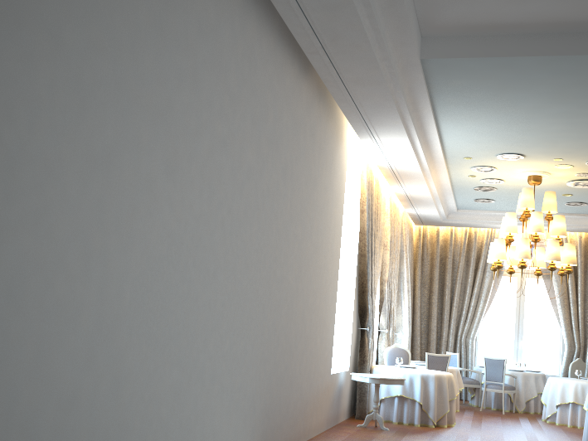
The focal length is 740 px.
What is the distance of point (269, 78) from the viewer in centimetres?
694

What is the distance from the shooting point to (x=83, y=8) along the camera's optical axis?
12.5 ft

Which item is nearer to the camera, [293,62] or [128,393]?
[128,393]

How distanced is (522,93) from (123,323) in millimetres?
6121

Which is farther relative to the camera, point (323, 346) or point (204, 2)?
point (323, 346)

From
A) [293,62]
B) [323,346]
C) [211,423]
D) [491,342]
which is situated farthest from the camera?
[491,342]

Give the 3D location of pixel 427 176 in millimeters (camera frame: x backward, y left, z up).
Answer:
(-12667, -2273, 753)

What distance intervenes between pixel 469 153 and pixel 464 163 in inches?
27.7

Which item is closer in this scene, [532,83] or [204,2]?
[204,2]

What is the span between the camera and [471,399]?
16.1m

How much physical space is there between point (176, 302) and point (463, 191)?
10583mm

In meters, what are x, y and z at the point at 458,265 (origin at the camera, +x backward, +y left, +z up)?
(-17.65, -3.91, -1.08)

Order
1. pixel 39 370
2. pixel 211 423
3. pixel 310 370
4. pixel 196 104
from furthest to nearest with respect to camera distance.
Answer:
1. pixel 310 370
2. pixel 211 423
3. pixel 196 104
4. pixel 39 370

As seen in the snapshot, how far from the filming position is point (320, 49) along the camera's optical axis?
7149 millimetres

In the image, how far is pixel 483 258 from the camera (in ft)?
57.4

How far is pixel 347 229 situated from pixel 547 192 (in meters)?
3.56

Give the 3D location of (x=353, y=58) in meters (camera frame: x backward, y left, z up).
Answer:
(-7.33, -0.59, 1.59)

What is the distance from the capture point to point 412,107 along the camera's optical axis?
30.4ft

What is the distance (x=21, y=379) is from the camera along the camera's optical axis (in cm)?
340

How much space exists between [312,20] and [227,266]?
7.48 feet

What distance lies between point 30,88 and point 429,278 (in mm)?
15386

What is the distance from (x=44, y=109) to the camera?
350 centimetres

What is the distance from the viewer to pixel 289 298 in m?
7.93
